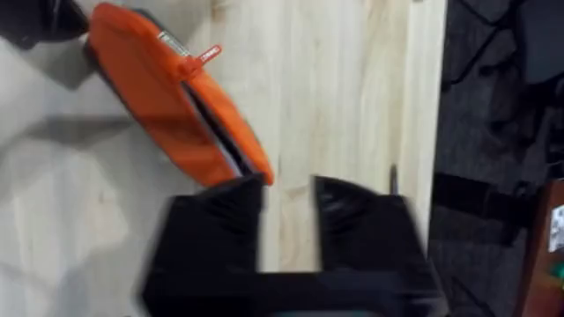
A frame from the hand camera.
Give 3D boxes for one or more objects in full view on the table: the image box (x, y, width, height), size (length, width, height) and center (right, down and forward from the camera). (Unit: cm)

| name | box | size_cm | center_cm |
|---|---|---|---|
| orange zippered pouch | [87, 4, 187, 182] | [19.9, 8.0, 10.1] | [-10.0, -5.3, 31.7] |

